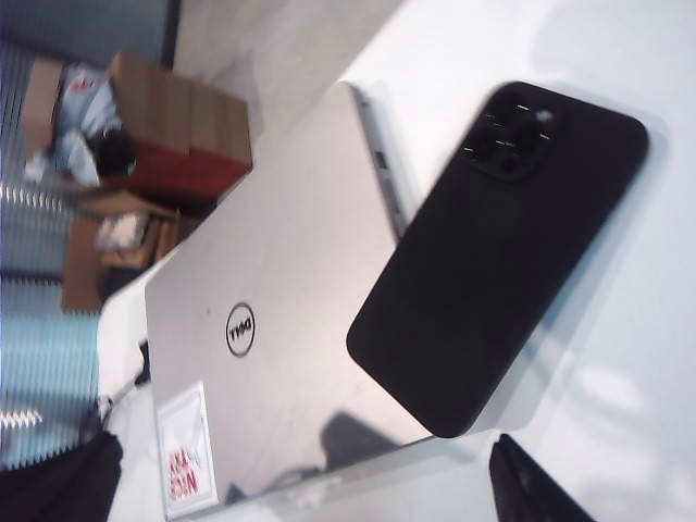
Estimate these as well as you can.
Prompt: which one is more distant the spot at <228, 30> or the black phone near <499, 251>
Response: the spot at <228, 30>

Prompt: Give the depth of the spot at <24, 210> relative to the camera.
Response: 1992 mm

Prompt: From where this photo was taken, how far away is the spot at <194, 417>?
Response: 412 mm

Prompt: distance camera the spot at <476, 500>
Response: 242 mm

Prompt: Measured from the camera, is the spot at <103, 152> farther than the spot at <203, 21>?
Response: no

Prompt: How far off is the spot at <669, 488> from whoever took this picture?
Response: 185 mm

Prompt: How far is the black phone near <499, 251> located from the spot at <103, 152>?
Response: 1454 mm

